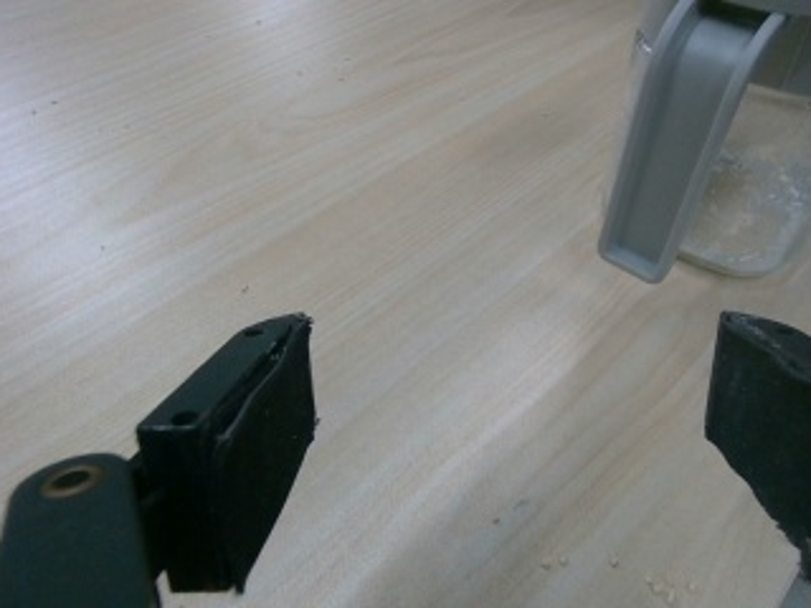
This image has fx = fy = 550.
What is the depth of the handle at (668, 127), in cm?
13.6
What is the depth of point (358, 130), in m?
0.253
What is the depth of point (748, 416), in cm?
8.8
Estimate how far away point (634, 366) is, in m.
0.171
